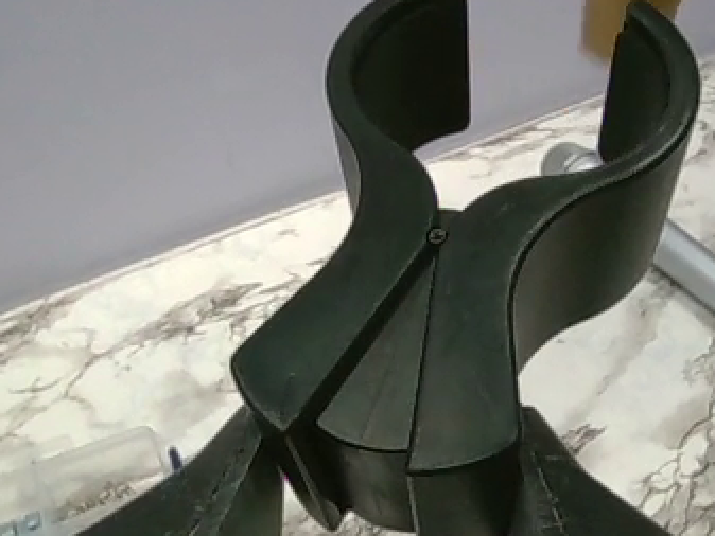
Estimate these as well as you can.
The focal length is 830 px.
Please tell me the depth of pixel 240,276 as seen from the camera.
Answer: Its depth is about 65.1 cm.
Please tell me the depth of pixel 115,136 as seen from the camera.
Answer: Its depth is about 62.5 cm.
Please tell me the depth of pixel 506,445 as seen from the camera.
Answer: Its depth is about 10.1 cm.
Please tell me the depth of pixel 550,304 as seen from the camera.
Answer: Its depth is about 12.9 cm.
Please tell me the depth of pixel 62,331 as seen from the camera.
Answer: Its depth is about 61.5 cm.
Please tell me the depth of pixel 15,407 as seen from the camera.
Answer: Its depth is about 55.8 cm.
